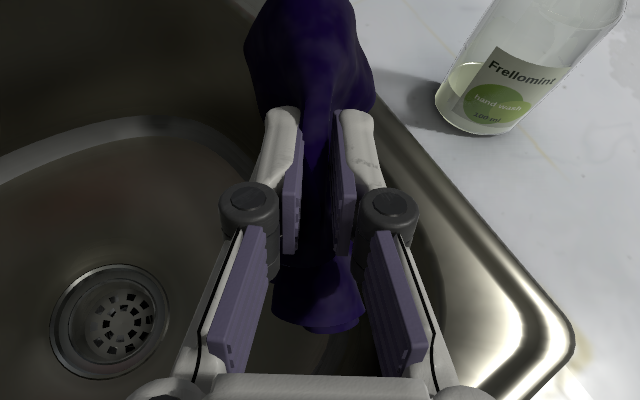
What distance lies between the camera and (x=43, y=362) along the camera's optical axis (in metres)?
0.329

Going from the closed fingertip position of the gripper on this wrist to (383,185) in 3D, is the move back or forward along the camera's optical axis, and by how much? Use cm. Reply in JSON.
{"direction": "back", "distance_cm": 2.3}

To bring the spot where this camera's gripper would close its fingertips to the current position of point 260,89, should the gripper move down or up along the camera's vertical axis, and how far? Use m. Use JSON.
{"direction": "up", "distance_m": 0.033}

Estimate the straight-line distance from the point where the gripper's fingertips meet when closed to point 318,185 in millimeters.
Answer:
12

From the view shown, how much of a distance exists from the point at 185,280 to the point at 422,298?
317mm

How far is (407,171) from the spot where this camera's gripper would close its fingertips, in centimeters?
11.5

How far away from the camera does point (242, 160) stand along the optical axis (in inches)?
15.74

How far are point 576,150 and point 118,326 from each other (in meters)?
0.389

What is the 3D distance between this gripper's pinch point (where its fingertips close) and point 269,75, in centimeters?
4.3

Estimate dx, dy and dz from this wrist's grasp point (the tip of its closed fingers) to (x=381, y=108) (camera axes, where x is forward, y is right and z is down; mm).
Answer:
(114, 37, -43)

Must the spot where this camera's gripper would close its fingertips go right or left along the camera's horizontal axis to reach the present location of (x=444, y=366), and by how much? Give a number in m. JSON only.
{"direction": "right", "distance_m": 0.025}

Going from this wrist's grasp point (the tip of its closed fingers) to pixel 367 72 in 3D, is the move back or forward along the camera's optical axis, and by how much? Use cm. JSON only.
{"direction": "forward", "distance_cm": 4.0}

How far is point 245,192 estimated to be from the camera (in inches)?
4.06

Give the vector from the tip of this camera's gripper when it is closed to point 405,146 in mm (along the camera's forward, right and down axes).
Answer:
(106, 50, -19)

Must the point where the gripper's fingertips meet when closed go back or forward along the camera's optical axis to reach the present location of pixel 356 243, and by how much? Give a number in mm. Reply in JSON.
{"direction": "back", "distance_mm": 26}

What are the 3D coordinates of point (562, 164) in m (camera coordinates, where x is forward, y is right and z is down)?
(0.256, 0.148, -0.022)

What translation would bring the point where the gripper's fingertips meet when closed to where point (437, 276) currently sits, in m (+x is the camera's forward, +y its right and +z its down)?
(0.082, 0.062, 0.052)

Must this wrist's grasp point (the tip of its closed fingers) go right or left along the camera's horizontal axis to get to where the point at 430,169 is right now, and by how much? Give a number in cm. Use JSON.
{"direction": "right", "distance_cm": 6.3}

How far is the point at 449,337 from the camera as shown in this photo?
0.206 metres
